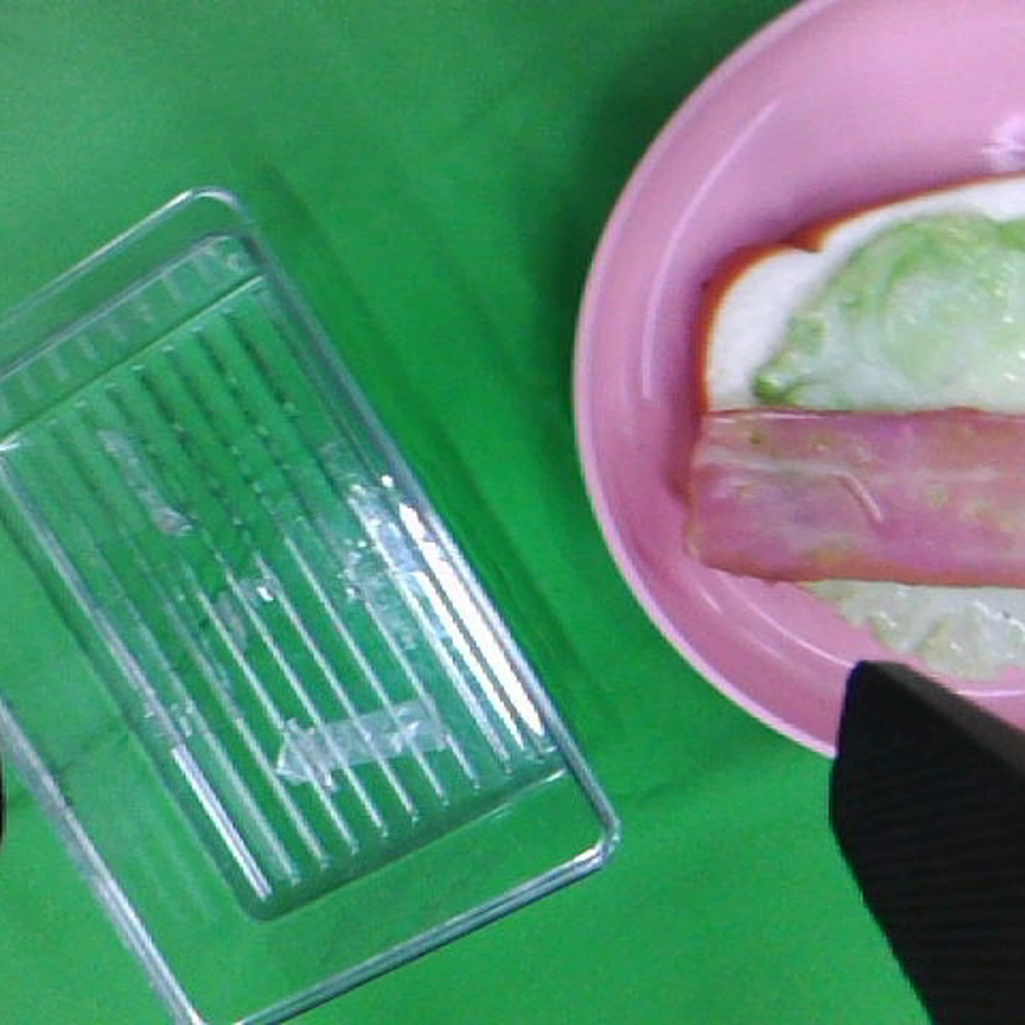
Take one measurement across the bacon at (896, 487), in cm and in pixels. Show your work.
True size ≈ 4.2 cm
Endpoints: (894, 578), (898, 412)
Apparent size = √((898 − 894)² + (578 − 412)²) = 166 px
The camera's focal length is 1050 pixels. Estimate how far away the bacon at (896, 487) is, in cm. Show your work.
Depth = focal length × true size ÷ apparent size = 1050 × 4.2 ÷ 166 = 26.6 cm
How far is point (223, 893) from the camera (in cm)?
33.5
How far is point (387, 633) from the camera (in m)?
0.318
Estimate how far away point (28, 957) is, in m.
0.347
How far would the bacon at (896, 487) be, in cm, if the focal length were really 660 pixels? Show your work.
Depth = focal length × true size ÷ apparent size = 660 × 4.2 ÷ 166 = 16.7 cm
